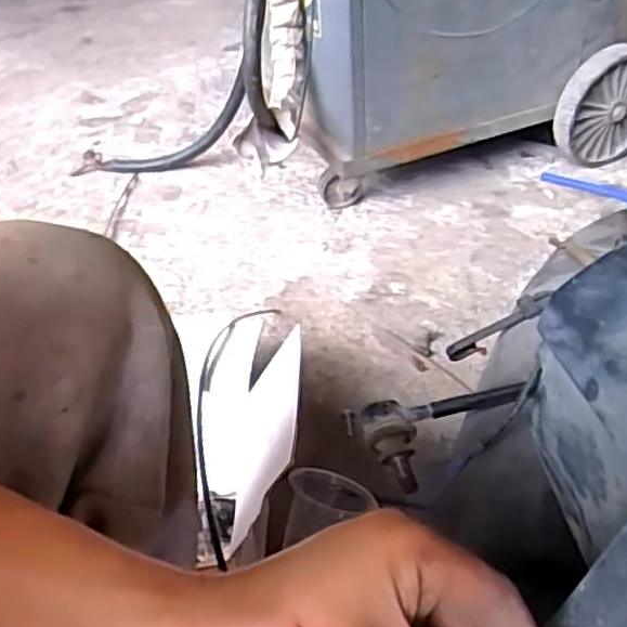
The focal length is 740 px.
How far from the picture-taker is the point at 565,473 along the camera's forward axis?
369 millimetres

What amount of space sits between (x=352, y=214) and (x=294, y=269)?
0.17 m

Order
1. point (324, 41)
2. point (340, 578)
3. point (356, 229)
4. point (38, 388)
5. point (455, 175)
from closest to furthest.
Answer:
point (340, 578)
point (38, 388)
point (324, 41)
point (356, 229)
point (455, 175)

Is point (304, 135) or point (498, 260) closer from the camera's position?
point (498, 260)

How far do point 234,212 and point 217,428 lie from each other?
682 millimetres

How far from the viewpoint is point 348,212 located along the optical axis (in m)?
1.25

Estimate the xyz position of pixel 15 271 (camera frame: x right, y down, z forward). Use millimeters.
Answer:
(-133, -19, 335)

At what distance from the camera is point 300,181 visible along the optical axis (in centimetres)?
133.2

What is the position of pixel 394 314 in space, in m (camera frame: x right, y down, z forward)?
(0.113, 0.002, 1.034)

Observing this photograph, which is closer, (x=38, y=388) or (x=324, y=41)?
(x=38, y=388)

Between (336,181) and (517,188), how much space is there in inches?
12.33

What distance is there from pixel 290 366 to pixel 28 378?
1.105ft

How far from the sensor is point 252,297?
1098mm

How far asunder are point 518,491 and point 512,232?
2.604ft

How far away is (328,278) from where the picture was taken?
1113mm

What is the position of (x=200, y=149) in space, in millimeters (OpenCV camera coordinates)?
(-207, -300, 1395)

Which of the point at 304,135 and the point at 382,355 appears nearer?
the point at 382,355

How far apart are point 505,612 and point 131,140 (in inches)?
57.34

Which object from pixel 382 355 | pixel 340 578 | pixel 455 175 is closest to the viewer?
pixel 340 578

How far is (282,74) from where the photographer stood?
3.862 ft

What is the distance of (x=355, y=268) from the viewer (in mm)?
1126

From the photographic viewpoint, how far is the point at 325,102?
3.761ft

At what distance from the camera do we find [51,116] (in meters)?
1.68
